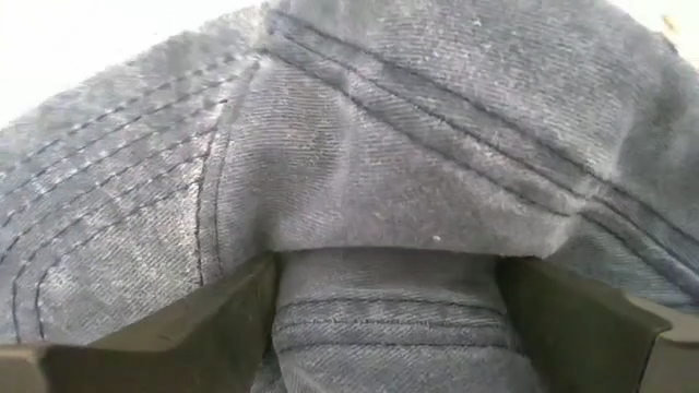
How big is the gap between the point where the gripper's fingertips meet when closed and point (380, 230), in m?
0.03

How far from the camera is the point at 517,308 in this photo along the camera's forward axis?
95 mm

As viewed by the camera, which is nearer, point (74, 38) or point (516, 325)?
point (516, 325)

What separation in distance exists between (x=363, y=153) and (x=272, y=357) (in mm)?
60

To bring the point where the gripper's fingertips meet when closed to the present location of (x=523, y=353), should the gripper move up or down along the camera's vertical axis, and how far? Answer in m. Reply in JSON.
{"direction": "down", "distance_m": 0.020}

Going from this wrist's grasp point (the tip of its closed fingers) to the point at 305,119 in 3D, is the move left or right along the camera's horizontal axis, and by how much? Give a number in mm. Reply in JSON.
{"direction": "left", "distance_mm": 22}

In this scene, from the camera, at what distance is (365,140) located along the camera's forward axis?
0.270 ft

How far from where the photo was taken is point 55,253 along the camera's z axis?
9.0 cm

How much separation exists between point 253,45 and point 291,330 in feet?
0.23

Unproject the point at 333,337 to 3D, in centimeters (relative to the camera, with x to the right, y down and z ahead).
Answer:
(-0.4, 3.3, 8.4)

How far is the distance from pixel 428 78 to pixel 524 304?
2.46 inches

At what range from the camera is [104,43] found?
0.618 ft

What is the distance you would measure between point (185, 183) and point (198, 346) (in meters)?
0.04

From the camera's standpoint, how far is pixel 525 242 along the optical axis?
8.5cm

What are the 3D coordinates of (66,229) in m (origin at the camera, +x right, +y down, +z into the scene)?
(-0.073, 0.008, 0.090)

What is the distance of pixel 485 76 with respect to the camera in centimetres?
7.6

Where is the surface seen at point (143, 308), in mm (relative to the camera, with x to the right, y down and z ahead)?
(-55, 29, 93)

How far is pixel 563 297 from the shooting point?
0.08m

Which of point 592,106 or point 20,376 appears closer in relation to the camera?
point 20,376

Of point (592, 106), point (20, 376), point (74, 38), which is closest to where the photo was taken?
point (20, 376)

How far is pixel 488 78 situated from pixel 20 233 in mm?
121

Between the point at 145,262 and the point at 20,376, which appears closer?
the point at 20,376

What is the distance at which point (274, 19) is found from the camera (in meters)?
0.08

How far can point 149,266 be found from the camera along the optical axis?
9.1cm

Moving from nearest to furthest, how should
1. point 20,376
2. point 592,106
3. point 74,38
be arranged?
point 20,376 → point 592,106 → point 74,38

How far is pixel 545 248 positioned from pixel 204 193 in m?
0.09

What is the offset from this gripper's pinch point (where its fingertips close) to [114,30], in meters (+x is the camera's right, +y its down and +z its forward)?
(-0.139, -0.111, 0.080)
